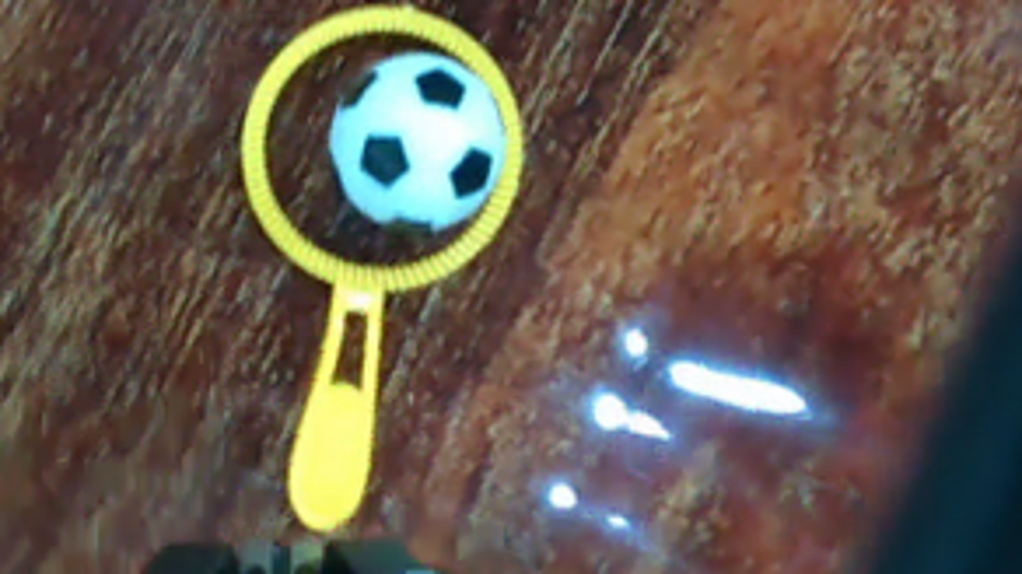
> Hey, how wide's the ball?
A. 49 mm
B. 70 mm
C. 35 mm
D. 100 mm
C.
